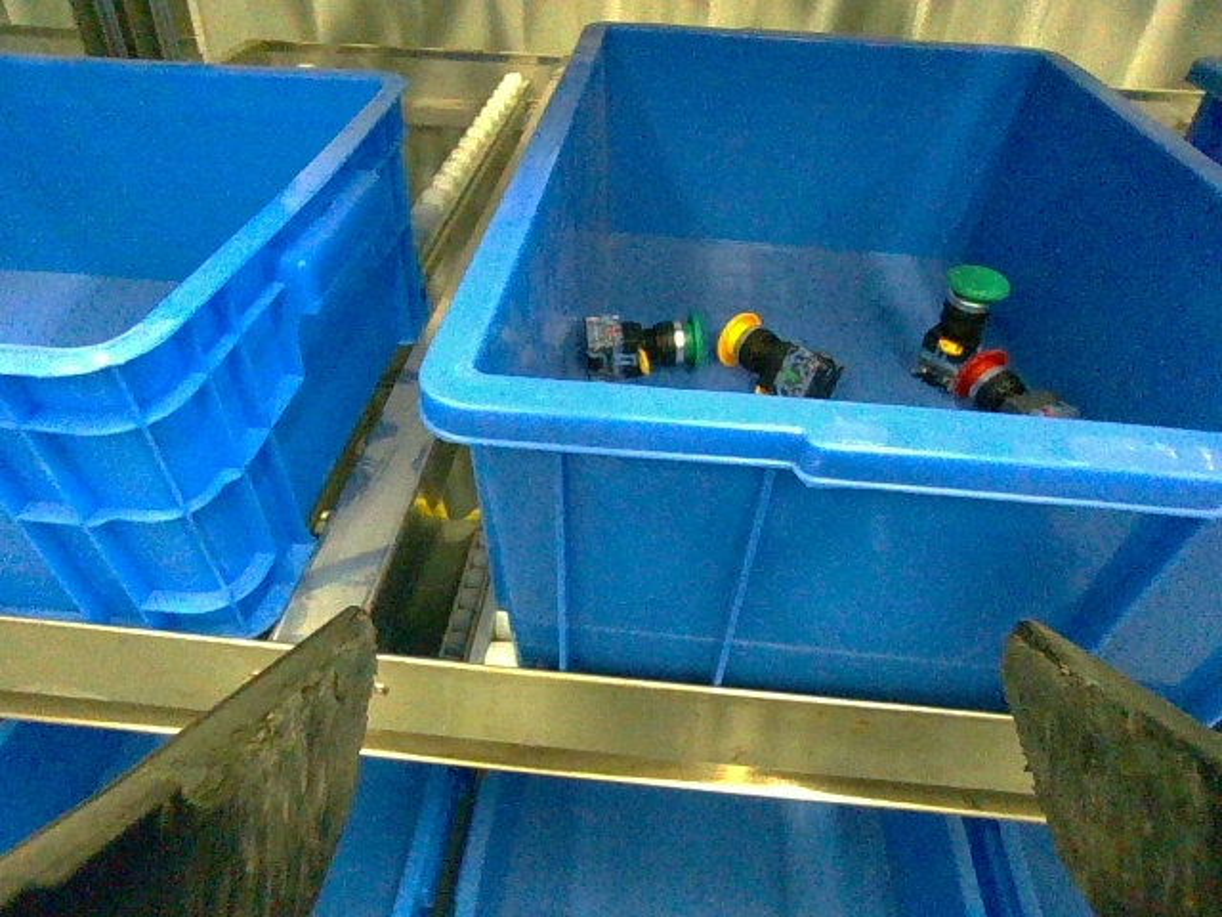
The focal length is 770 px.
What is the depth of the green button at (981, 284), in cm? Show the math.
Actual size ≈ 3.8 cm
Edge pixels: (949, 284), (1009, 284)
Size in pixels = 1009 - 949 = 60 px
Depth = focal length * actual size / size in pixels = 770 * 3.8 / 60 = 48.8 cm
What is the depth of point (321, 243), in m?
0.341
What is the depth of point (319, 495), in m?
0.390
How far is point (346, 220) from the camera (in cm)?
37.1
